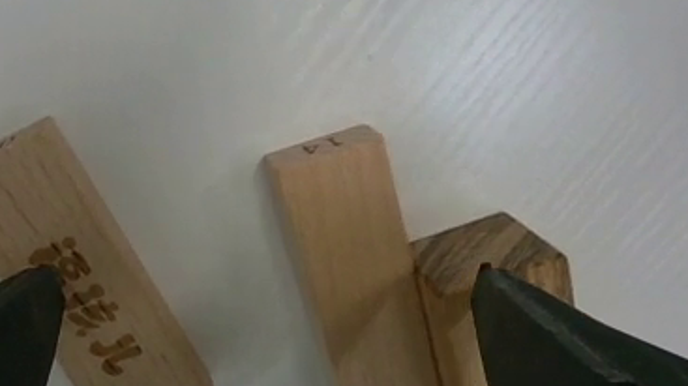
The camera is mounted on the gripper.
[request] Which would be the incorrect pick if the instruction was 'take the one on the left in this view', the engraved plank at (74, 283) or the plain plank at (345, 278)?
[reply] the plain plank
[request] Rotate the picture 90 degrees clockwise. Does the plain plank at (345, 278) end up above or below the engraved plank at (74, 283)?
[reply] below
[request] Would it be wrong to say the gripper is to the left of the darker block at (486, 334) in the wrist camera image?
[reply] no
